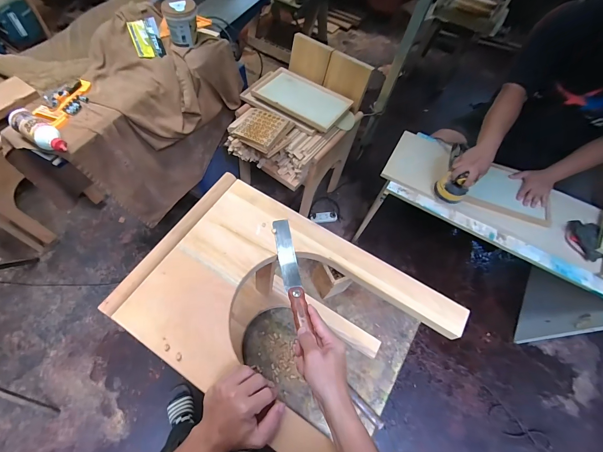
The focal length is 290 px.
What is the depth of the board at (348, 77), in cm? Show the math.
Opposite edges: (370, 65), (353, 112)
True size ≈ 22.4 cm
Size in pixels = √((370 − 353)² + (112 − 65)²) = 50 px
Distance from the camera = focal length × true size ÷ size in pixels = 290 × 22.4 ÷ 50 = 129.9 cm
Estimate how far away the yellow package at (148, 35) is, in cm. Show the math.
Opposite edges: (139, 19), (152, 58)
True size ≈ 15.5 cm
Size in pixels = √((152 − 139)² + (58 − 19)²) = 41 px
Distance from the camera = focal length × true size ÷ size in pixels = 290 × 15.5 ÷ 41 = 109.6 cm
